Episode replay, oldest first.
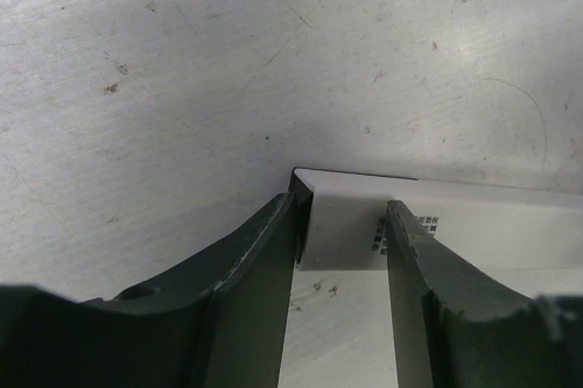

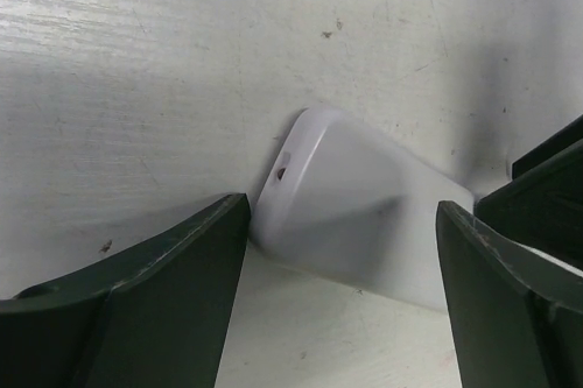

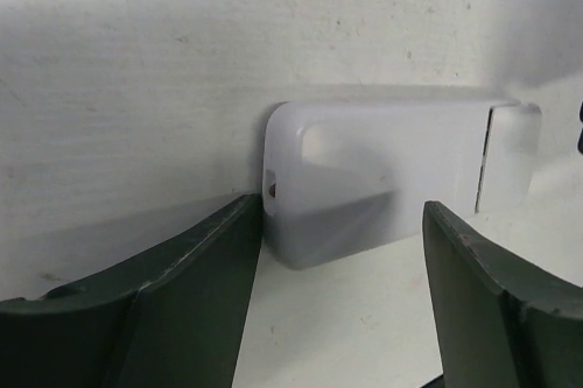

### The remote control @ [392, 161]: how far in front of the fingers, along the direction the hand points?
Around 1.9 cm.

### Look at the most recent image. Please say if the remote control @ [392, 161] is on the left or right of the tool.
Right.

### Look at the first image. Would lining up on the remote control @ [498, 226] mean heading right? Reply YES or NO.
YES.

